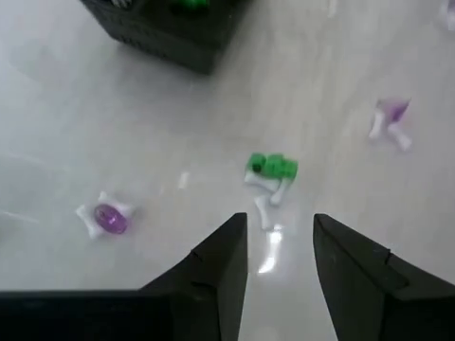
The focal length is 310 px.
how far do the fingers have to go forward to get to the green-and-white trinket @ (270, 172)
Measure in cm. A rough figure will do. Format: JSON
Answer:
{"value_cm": 10}
